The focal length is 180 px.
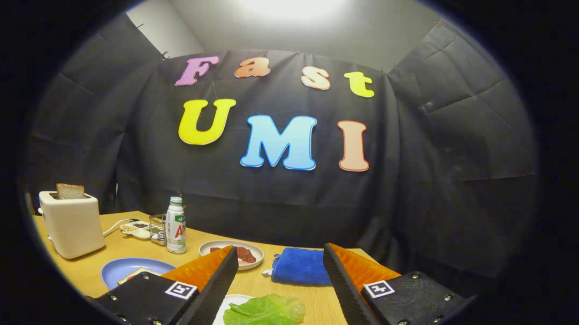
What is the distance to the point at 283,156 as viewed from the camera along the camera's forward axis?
85.9 centimetres

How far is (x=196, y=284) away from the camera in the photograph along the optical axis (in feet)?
0.210

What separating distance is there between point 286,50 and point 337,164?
3.566 ft

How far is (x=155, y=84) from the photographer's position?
2.973ft

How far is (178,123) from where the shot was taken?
0.859m

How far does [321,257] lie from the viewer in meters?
0.396

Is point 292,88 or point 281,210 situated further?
point 292,88

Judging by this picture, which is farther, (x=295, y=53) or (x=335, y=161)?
(x=295, y=53)

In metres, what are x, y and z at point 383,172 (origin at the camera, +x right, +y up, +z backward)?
(0.535, -0.056, -0.892)

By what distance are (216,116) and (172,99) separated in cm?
40.3

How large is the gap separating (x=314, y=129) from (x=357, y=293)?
90.4 centimetres

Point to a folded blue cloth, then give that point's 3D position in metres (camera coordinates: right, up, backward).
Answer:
(301,267), at (0.033, -0.290, -0.355)

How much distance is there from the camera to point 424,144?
29.50 inches

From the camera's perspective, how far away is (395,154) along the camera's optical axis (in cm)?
91.7

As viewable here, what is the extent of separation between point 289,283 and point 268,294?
7.4cm

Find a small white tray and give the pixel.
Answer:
(226, 306)

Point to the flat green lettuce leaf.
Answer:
(265,316)

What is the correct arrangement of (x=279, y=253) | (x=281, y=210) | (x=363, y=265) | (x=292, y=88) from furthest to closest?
1. (x=292, y=88)
2. (x=281, y=210)
3. (x=279, y=253)
4. (x=363, y=265)

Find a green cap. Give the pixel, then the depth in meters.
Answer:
[176, 201], 0.433 meters

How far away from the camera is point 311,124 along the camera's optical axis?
910 millimetres

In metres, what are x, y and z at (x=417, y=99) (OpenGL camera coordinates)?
(0.780, 0.469, -0.792)

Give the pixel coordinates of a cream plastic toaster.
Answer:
(71, 222)

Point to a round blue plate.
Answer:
[123,271]
